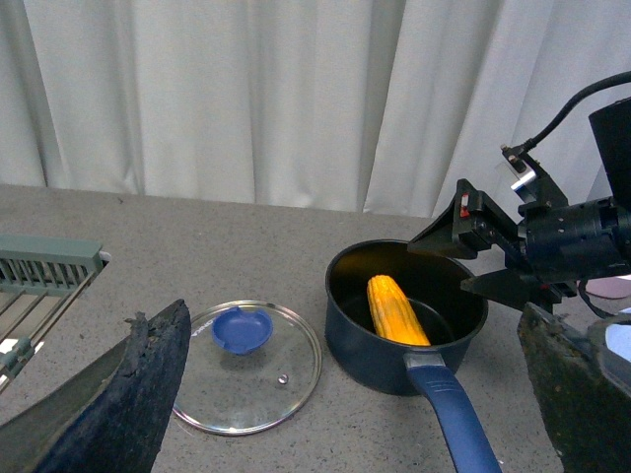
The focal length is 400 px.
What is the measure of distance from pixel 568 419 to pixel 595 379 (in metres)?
0.013

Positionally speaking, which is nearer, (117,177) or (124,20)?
(124,20)

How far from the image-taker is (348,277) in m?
0.479

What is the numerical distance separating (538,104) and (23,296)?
842mm

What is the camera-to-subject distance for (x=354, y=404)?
0.389 meters

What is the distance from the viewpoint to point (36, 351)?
0.425 m

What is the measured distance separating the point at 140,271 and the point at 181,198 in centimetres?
21.0

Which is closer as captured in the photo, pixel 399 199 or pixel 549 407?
pixel 549 407

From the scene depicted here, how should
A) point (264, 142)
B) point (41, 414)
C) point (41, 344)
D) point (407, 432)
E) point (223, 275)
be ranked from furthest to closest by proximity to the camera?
point (264, 142)
point (223, 275)
point (41, 344)
point (407, 432)
point (41, 414)

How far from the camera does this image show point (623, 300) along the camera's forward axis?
549mm

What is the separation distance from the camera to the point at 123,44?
58.9 cm

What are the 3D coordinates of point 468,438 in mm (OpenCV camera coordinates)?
(104, 132, 264)

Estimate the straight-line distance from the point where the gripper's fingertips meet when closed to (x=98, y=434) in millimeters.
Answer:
61

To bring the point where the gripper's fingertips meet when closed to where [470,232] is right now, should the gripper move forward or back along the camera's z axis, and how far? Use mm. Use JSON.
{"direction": "forward", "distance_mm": 194}

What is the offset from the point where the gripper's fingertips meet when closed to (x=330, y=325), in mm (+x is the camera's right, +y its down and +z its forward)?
(6, 69, 316)

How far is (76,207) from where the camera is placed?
2.219ft

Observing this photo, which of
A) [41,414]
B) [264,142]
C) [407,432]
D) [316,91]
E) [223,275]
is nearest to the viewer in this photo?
[41,414]

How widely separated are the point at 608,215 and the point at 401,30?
1.282 ft

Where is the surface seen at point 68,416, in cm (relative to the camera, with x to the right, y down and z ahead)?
(-3.9, 2.8, 6.2)

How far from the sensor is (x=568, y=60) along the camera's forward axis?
1.845 feet

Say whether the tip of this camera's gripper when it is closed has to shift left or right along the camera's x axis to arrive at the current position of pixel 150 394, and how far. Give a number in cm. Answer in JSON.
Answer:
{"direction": "left", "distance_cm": 4.4}

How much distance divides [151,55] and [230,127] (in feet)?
0.498

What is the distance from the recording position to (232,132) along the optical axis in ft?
2.105

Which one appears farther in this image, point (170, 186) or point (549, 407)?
point (170, 186)

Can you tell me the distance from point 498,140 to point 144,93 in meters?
0.563

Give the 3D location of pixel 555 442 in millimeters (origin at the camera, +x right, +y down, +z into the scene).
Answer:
(53, 44, 87)

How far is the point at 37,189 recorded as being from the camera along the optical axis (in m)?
0.721
